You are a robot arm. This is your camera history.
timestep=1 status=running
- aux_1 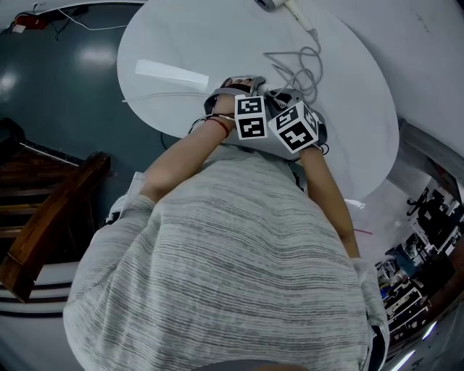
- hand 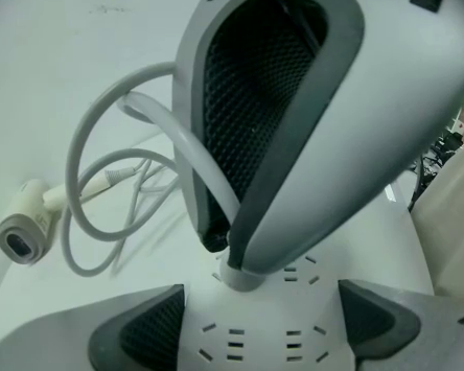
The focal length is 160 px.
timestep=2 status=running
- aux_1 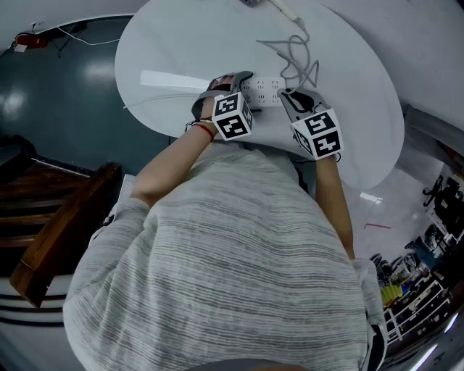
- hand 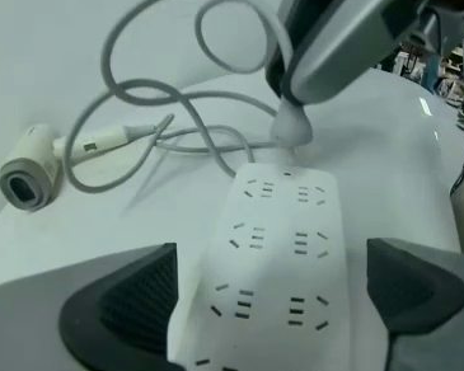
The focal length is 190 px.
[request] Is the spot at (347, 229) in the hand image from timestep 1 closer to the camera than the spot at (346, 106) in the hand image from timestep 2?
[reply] Yes.
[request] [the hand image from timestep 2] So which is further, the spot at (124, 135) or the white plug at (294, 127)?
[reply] The spot at (124, 135).
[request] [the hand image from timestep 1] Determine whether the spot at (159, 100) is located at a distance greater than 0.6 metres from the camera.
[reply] No.
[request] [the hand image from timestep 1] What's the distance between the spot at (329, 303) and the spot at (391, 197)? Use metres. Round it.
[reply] 0.20 metres.
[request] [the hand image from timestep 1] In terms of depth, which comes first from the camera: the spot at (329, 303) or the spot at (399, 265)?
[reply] The spot at (329, 303).
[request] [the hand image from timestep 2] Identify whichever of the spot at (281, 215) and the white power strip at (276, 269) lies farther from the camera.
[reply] The spot at (281, 215).
